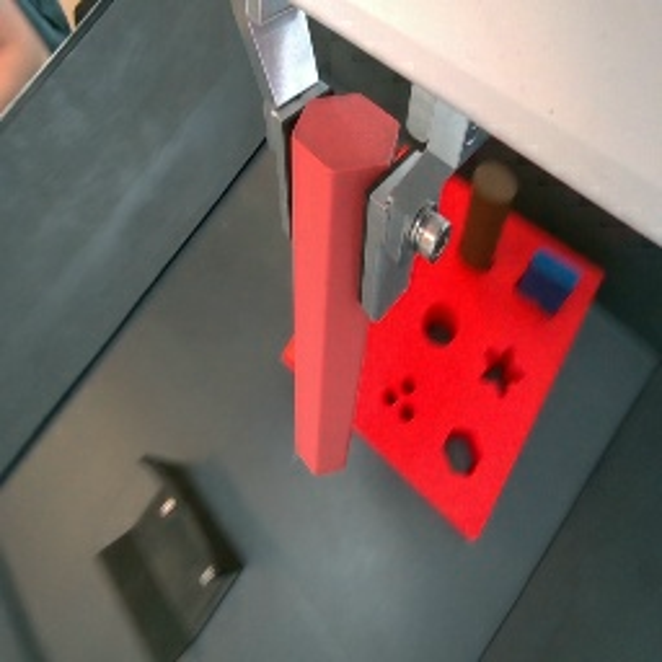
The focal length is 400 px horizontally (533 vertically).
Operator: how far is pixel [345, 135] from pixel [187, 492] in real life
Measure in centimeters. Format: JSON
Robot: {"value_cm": 39}
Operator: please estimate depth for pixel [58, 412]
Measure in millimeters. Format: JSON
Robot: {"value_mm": 523}
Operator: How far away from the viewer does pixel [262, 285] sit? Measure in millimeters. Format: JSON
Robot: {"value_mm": 512}
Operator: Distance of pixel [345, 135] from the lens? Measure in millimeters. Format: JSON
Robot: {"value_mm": 123}
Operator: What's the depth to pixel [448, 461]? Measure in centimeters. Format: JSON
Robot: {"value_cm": 41}
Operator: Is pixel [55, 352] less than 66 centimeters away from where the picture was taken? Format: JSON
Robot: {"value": true}
